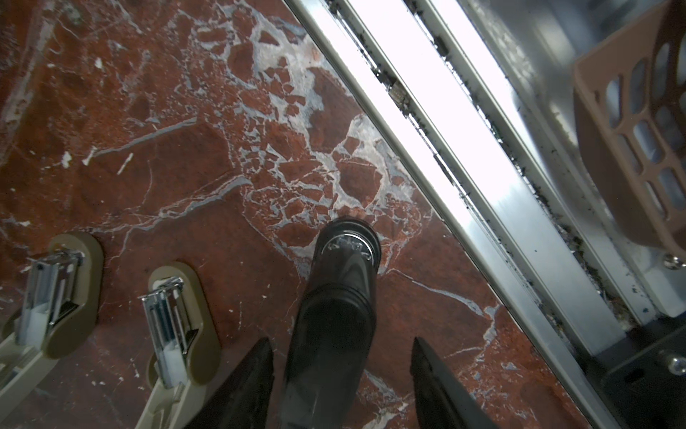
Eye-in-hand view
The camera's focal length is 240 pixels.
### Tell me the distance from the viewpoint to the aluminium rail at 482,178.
12.9 cm

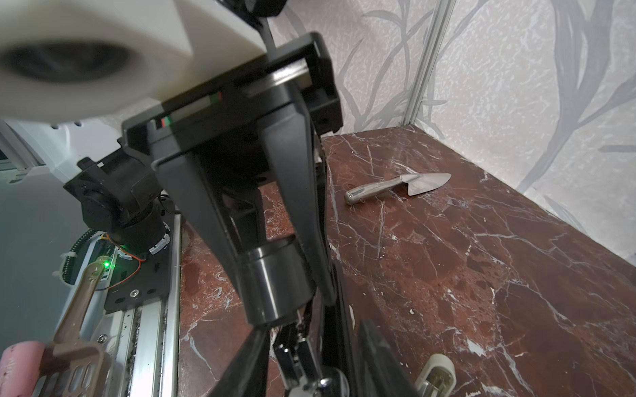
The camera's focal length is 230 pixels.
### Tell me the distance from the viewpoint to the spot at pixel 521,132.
55.2 cm

